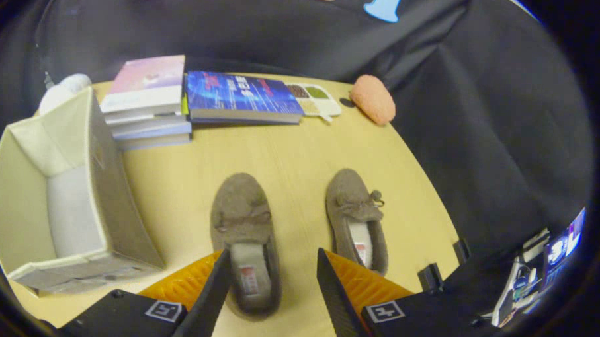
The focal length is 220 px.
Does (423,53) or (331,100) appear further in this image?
(423,53)

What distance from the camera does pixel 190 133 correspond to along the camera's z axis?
390 mm

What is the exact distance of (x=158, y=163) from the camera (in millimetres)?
323

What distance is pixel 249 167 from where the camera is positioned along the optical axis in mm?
382

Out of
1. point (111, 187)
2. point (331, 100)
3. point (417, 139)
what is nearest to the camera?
point (111, 187)

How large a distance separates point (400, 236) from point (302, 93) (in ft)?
1.624

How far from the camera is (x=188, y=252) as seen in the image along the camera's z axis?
246 millimetres

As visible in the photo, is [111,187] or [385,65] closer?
[111,187]

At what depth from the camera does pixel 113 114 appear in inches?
10.26

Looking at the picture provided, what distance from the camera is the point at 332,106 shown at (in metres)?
0.605

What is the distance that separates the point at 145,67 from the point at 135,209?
0.392 meters

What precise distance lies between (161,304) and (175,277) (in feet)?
0.126

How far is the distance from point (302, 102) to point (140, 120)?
0.399 metres

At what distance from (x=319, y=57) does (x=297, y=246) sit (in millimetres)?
763

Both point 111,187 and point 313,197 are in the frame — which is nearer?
point 111,187

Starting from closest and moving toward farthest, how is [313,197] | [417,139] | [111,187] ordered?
[111,187]
[313,197]
[417,139]

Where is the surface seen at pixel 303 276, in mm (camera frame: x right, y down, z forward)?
(9, 178, 276)

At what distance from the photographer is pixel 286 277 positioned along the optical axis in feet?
0.877

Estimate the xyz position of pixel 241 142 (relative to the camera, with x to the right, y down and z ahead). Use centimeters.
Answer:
(-11.6, -6.0, 41.6)

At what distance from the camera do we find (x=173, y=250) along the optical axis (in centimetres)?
23.9

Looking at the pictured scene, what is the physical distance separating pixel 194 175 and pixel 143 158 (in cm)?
11.1

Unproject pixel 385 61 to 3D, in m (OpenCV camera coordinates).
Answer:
(0.390, -0.542, 0.796)

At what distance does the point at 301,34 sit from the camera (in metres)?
0.633
